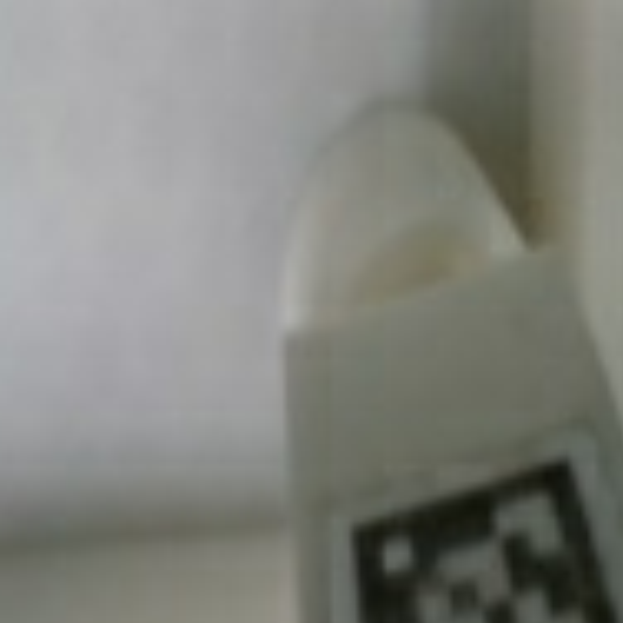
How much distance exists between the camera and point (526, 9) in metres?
0.15

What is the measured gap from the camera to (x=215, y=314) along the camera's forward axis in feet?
0.49

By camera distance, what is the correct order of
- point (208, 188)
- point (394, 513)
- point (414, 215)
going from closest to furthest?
point (394, 513), point (414, 215), point (208, 188)

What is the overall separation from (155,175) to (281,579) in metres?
0.04

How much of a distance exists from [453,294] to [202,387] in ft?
0.17

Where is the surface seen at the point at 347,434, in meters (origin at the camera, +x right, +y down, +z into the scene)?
(0.004, 0.007, 0.102)

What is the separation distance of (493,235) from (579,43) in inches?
0.70

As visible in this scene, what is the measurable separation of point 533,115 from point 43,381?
7.2cm

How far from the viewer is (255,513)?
0.509 ft

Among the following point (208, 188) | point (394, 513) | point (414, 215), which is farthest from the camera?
point (208, 188)

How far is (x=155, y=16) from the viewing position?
14.3 centimetres

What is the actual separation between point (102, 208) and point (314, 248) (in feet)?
0.10

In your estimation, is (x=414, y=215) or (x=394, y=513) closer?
(x=394, y=513)

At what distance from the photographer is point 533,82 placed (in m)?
0.15

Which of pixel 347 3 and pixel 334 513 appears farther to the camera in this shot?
pixel 347 3

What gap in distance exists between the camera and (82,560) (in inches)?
5.99

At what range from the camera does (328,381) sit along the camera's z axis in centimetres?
10.8

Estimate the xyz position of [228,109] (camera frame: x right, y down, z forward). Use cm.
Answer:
(-1.1, -1.6, 14.5)

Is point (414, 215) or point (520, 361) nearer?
point (520, 361)

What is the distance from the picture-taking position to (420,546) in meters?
0.09

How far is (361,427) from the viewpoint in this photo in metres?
0.10

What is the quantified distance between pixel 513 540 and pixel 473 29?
6.7cm

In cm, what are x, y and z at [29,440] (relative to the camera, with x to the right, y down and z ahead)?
(-3.9, 1.0, 15.1)
